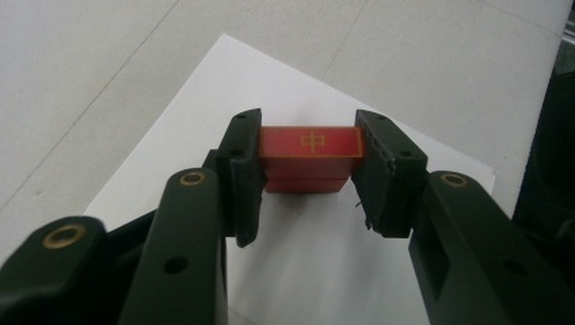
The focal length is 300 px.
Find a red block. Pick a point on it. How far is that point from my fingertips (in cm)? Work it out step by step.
Where the fingertips would meet: pixel (300, 149), depth ~ 10.8 cm
Red block: pixel (309, 155), depth ~ 8.2 cm
Ahead = object depth - fingertip depth = 8.2 - 10.8 = -2.6 cm
Right of the fingertips ~ 0.1 cm
Down from the fingertips ~ 0.3 cm
Total distance = sqrt(ahead**2 + right**2 + down**2) = sqrt((-2.6)**2 + 0.1**2 + 0.3**2) = 2.6 cm
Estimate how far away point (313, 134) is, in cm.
8.4
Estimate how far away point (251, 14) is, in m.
0.161
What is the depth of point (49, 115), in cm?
13.9
